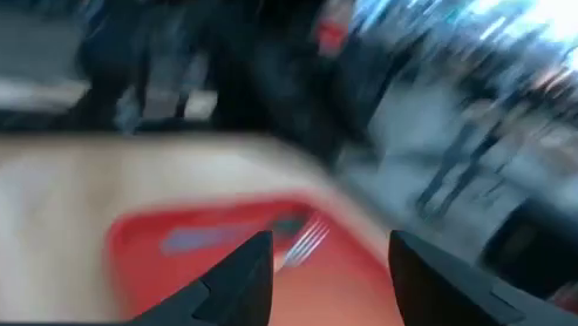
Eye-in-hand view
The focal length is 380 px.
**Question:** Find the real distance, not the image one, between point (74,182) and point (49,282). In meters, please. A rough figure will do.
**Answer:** 0.16 m

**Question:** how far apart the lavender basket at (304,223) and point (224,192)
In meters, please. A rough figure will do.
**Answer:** No lavender basket in view, so I can't say.

